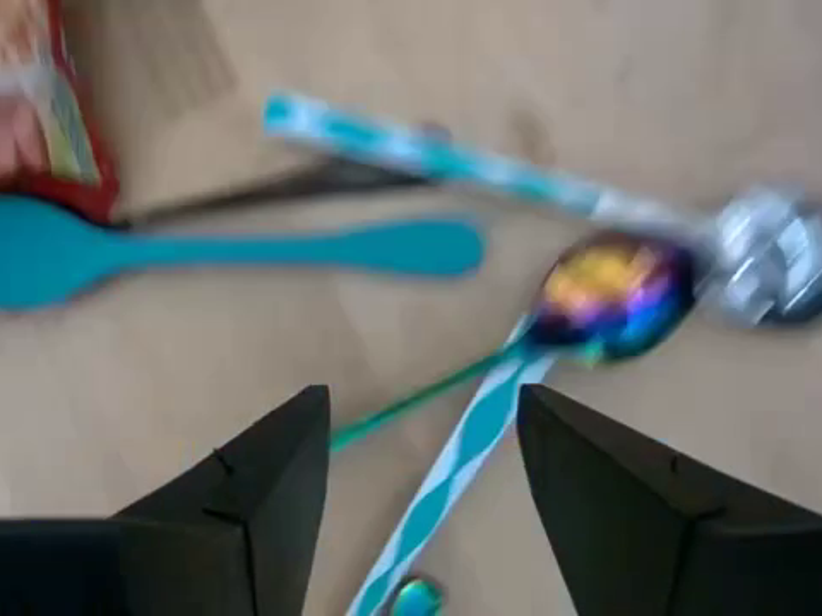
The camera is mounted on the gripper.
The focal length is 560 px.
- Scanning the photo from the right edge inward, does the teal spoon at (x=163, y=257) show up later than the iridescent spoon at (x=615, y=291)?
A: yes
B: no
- A
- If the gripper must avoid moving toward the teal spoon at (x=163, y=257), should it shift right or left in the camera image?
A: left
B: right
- B
